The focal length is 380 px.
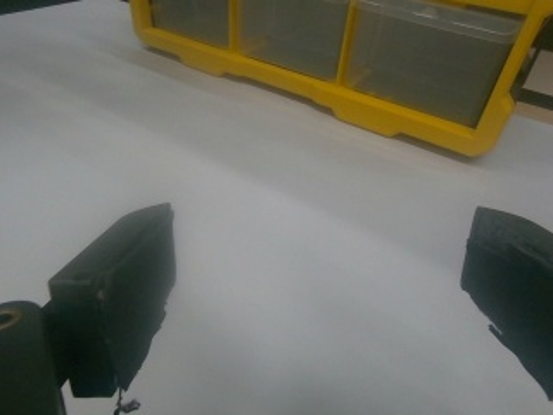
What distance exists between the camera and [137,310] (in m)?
0.074

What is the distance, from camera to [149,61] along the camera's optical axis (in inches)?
16.41

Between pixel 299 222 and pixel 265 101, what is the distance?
6.58 inches

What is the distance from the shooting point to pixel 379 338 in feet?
0.588

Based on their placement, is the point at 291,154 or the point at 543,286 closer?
the point at 543,286

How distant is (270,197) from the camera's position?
9.90 inches

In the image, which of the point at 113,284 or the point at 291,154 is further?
the point at 291,154

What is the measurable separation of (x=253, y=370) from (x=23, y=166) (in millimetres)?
215

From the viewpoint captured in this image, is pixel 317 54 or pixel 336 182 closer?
pixel 336 182

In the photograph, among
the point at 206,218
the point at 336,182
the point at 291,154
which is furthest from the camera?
the point at 291,154

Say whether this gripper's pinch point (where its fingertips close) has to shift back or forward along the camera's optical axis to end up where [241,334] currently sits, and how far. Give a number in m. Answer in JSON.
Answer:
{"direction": "forward", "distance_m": 0.064}

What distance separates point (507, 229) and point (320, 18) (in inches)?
11.24

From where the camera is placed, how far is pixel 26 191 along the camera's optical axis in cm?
24.2

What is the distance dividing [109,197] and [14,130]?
123mm

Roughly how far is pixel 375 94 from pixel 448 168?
0.088 meters

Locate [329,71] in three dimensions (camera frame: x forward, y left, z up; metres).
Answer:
(0.335, -0.047, 0.121)

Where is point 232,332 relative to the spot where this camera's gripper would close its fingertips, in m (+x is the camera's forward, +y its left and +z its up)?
(0.065, 0.031, -0.053)

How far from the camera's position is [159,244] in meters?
0.082

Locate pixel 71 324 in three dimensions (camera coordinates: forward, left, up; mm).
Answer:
(64, 35, -20)

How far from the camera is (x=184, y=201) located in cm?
24.4

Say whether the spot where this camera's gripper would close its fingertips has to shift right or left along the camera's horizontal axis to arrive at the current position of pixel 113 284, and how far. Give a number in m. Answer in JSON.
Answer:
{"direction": "left", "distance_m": 0.039}

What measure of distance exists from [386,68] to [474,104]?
7.4 cm

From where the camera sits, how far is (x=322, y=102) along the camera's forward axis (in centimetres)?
34.0

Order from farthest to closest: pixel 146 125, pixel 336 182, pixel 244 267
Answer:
pixel 146 125 → pixel 336 182 → pixel 244 267

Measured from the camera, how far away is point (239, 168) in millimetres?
275

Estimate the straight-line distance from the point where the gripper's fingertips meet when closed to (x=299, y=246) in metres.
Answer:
0.110

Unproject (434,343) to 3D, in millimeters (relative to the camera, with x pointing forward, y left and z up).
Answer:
(178, -76, -65)
